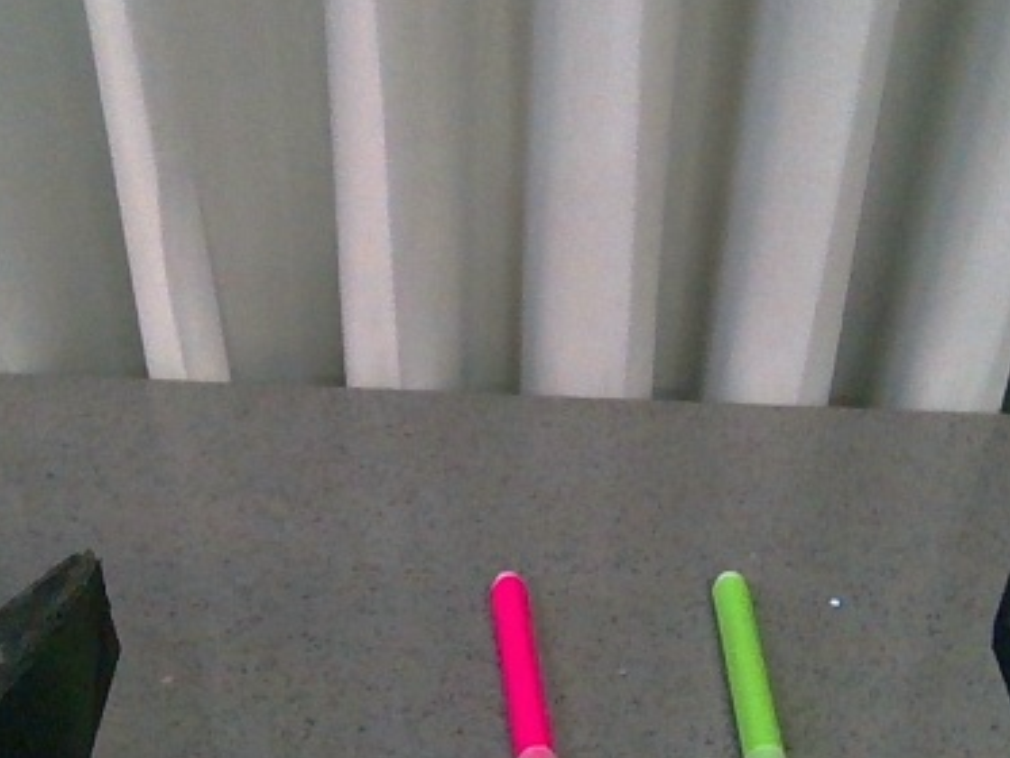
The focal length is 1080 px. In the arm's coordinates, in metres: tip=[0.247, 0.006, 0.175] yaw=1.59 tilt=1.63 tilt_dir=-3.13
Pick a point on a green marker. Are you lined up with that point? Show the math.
Green marker: pixel (745, 661)
Going straight down, the gripper lands: below the picture
Gap right in the picture ≈ 0.107 m
Gap up in the picture ≈ 0.255 m
Picture right, in the arm's axes = (cos(yaw), sin(yaw)) = (cos(1.59), sin(1.59)) = (-0.019, 1.000)
Picture up, in the arm's axes = (-sin(yaw), cos(yaw)) = (-1.000, -0.019)
Move = gap right · picture right + gap up · picture up = 0.107 · (-0.019, 1.000) + 0.255 · (-1.000, -0.019) = (-0.257, 0.102) m
New position = tip + move = (0.247, 0.006) + (-0.257, 0.102) = (-0.010, 0.108) m
Distance to move = √((-0.257)² + 0.102²) = 0.277 m
Lined up (within 0.02 m)? 0.277 ≥ 0.02, so no
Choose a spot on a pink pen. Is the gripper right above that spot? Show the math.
Pink pen: pixel (510, 605)
Going straight down, the gripper lands: below the picture
Gap right in the picture ≈ 0.013 m
Gap up in the picture ≈ 0.291 m
Picture right, in the arm's axes = (cos(yaw), sin(yaw)) = (cos(1.59), sin(1.59)) = (-0.019, 1.000)
Picture up, in the arm's axes = (-sin(yaw), cos(yaw)) = (-1.000, -0.019)
Move = gap right · picture right + gap up · picture up = 0.013 · (-0.019, 1.000) + 0.291 · (-1.000, -0.019) = (-0.291, 0.007) m
New position = tip + move = (0.247, 0.006) + (-0.291, 0.007) = (-0.044, 0.013) m
Distance to move = √((-0.291)² + 0.007²) = 0.291 m
Lined up (within 0.02 m)? 0.291 ≥ 0.02, so no
